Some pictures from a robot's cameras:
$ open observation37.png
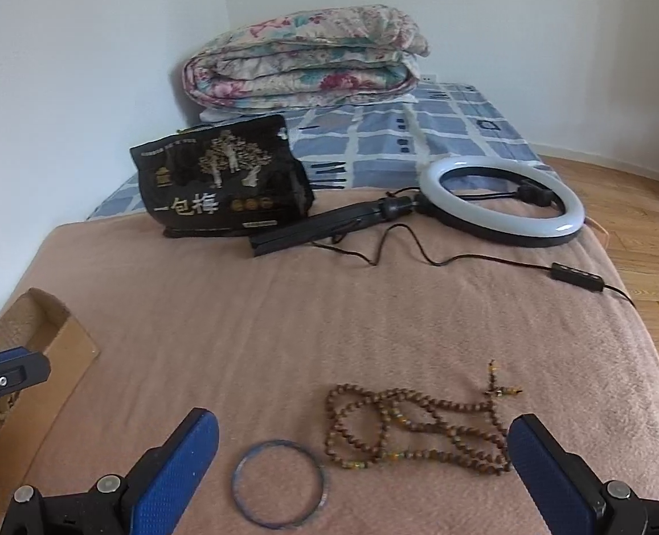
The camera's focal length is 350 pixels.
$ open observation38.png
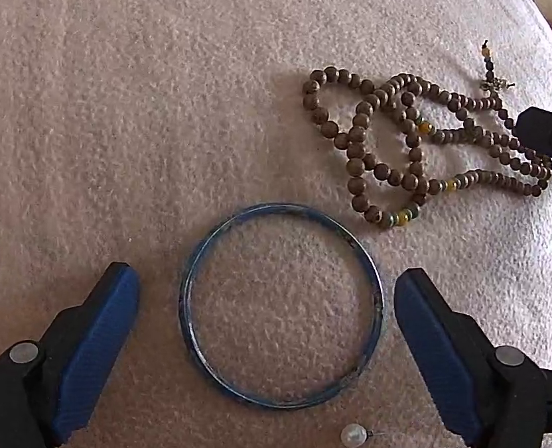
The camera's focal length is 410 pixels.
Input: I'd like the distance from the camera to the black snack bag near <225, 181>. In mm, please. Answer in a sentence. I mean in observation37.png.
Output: The depth of the black snack bag near <225, 181> is 422 millimetres.
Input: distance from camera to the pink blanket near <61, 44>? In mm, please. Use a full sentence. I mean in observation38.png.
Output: The camera's distance to the pink blanket near <61, 44> comes out to 125 millimetres.
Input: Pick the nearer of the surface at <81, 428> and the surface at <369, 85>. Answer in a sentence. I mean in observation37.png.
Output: In the comparison between the surface at <81, 428> and the surface at <369, 85>, the closer to the camera is the surface at <81, 428>.
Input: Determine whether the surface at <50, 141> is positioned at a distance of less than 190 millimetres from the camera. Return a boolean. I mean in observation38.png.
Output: true
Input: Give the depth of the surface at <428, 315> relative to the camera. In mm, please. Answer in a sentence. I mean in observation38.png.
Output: The surface at <428, 315> appears at a camera distance of 95 millimetres.
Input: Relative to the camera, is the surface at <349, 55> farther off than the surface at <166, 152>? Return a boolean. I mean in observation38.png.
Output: true
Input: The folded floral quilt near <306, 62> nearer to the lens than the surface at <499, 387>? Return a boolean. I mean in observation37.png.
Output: false
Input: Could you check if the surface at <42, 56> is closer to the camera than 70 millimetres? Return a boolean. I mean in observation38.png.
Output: false
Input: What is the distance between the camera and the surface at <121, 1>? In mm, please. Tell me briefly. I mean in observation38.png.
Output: The scene depth at the surface at <121, 1> is 139 millimetres.
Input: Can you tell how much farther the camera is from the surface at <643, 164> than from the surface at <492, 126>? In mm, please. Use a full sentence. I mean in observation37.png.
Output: The distance from the camera to the surface at <643, 164> minus the distance to the surface at <492, 126> comes out to 427 millimetres.
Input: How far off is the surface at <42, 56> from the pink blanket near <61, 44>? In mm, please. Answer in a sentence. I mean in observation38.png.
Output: The estimated distance from the surface at <42, 56> to the pink blanket near <61, 44> is 9 millimetres.
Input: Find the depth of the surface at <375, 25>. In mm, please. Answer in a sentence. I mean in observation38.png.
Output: The distance from the camera to the surface at <375, 25> is 191 millimetres.
